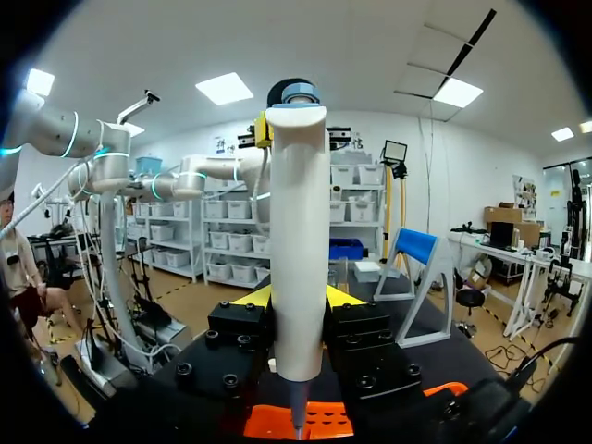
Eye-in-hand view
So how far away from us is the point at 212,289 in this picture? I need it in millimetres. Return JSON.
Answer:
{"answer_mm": 2350}
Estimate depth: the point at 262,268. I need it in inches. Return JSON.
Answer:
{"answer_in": 93.0}
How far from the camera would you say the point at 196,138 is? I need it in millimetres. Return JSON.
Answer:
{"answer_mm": 3070}
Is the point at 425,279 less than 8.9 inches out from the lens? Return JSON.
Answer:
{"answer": false}
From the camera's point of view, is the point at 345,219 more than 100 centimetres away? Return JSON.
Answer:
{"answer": true}
